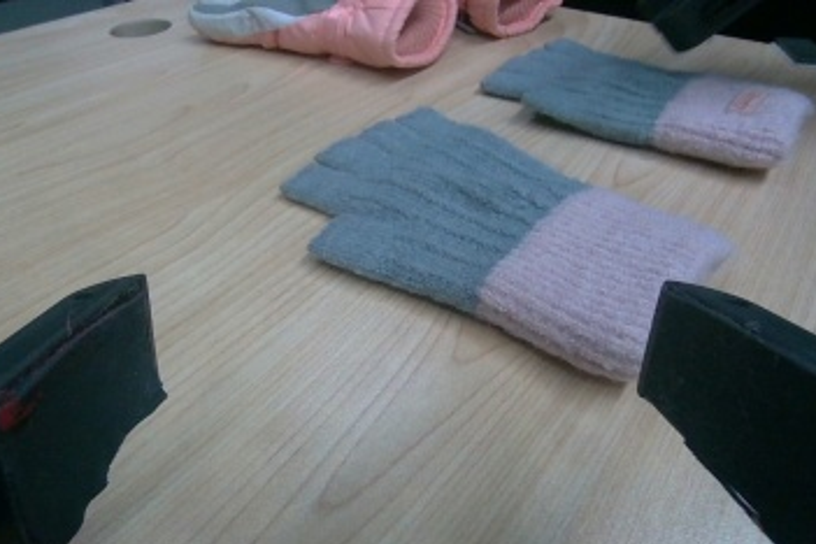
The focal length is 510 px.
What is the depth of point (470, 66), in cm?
33.3
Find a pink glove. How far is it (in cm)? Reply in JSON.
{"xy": [387, 33], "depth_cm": 29.7}
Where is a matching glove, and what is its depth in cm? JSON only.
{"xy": [726, 122], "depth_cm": 23.4}
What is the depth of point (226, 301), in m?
0.177
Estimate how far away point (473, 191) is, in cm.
20.0
